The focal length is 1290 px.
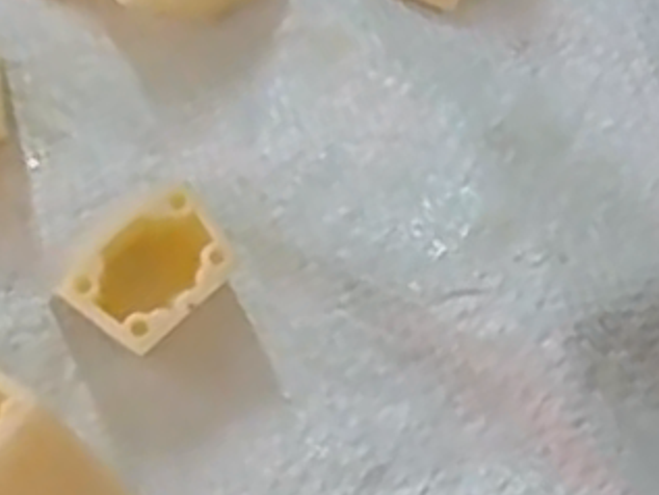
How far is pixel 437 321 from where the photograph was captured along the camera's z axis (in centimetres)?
29.9

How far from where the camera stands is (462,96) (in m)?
0.325

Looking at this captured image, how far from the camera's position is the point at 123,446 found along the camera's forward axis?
0.987 ft

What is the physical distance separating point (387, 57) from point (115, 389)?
108mm

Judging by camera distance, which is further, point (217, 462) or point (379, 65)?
point (379, 65)

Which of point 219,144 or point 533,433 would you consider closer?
point 533,433

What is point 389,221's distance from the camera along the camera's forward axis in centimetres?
31.0

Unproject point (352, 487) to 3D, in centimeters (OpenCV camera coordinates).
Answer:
(0.5, 5.3, 28.8)

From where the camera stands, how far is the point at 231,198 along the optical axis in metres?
0.323

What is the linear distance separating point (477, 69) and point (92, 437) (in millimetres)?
131

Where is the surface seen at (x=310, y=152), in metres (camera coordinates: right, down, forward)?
(-0.005, -0.024, 0.324)

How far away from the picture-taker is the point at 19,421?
10.71 inches

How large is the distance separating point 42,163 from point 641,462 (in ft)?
0.543

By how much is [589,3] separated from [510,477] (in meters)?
0.128

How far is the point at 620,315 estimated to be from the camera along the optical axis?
0.977ft

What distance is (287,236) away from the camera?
0.316 meters

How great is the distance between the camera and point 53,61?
13.66 inches

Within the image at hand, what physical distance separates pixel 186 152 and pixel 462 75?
73 mm

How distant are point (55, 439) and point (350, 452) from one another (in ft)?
0.211

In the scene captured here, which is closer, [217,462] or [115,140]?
[217,462]

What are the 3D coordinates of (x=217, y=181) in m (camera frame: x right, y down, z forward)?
(-0.028, -0.016, 0.325)
